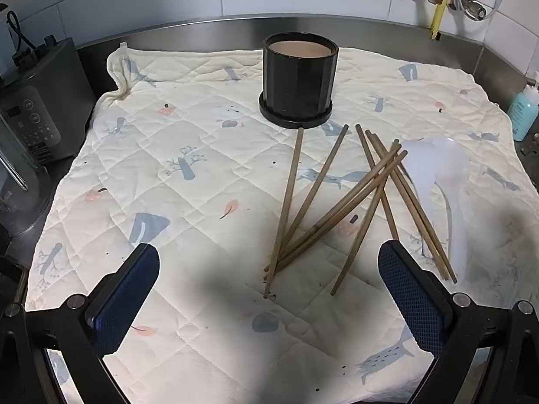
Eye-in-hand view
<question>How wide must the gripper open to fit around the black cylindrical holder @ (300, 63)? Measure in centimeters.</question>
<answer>Close to 9.5 cm.</answer>
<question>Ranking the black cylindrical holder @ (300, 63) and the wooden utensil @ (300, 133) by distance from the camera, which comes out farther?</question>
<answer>the wooden utensil</answer>
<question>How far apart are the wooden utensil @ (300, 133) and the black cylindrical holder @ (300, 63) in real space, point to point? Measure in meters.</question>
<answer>My estimate is 0.101 m.</answer>
